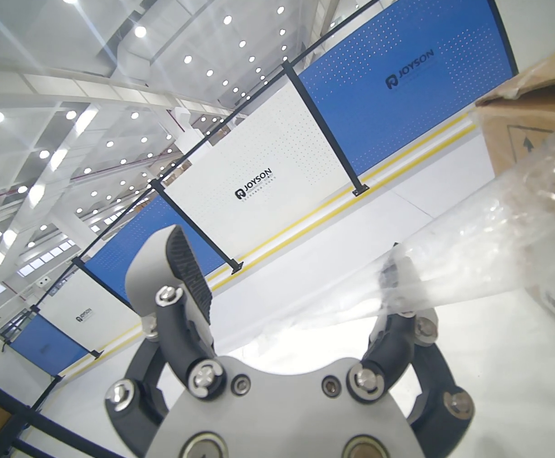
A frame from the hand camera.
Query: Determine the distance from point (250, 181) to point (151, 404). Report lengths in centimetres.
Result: Estimated: 192.2 centimetres.
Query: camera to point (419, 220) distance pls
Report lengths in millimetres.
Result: I'd say 1179 millimetres.
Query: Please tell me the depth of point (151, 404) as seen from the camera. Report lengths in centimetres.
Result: It's roughly 6.3 centimetres from the lens.
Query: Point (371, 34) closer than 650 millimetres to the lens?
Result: no
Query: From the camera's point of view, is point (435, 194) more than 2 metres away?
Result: no
